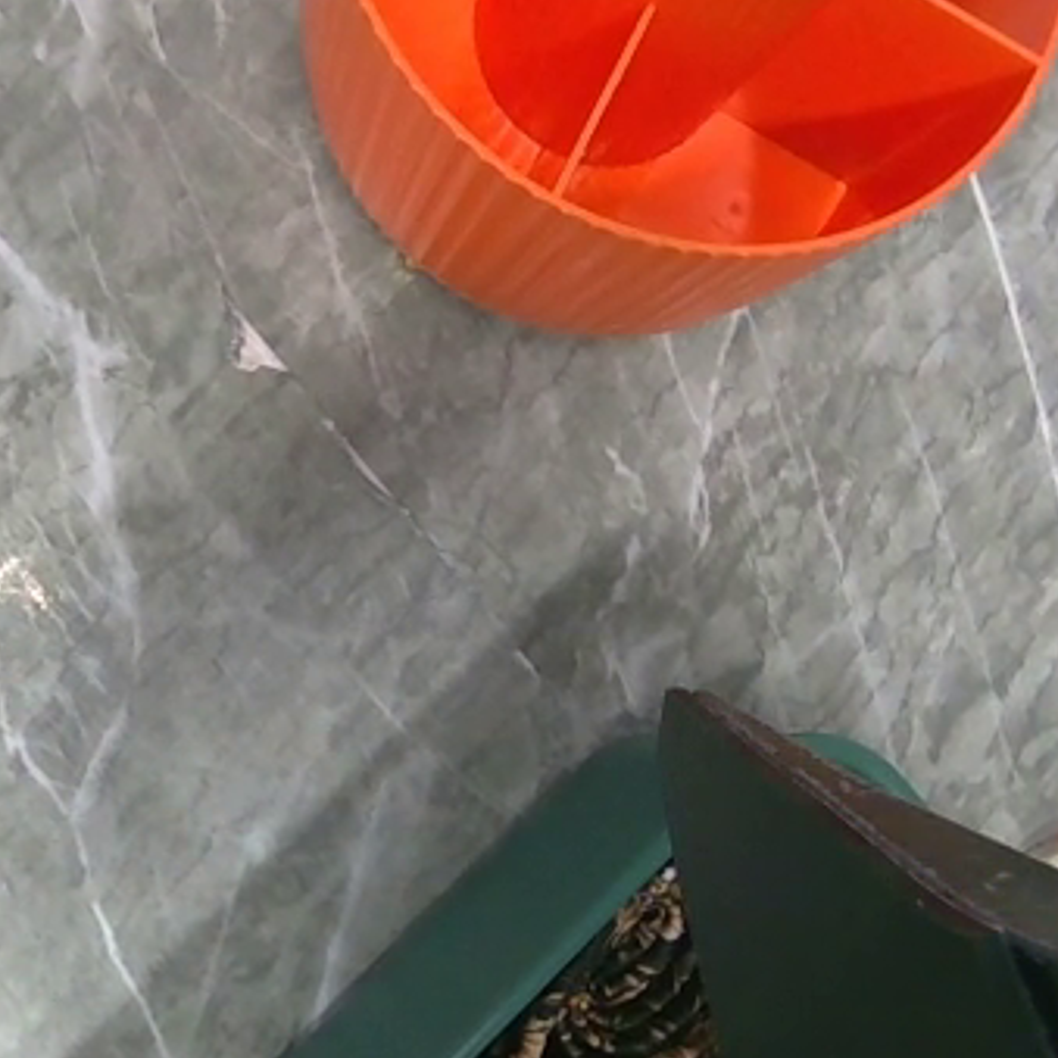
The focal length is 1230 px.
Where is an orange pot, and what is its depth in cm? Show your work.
Position in the image: (669, 20)
Endpoints: (310, 71), (1043, 71)
Size in the image = 1043 − 310 = 733 px
Real size ≈ 14.6 cm
Distance = focal length × real size / size in the image = 1230 × 14.6 / 733 = 24.5 cm
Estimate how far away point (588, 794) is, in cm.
29.5
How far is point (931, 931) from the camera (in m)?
0.080
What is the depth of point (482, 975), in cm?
24.6
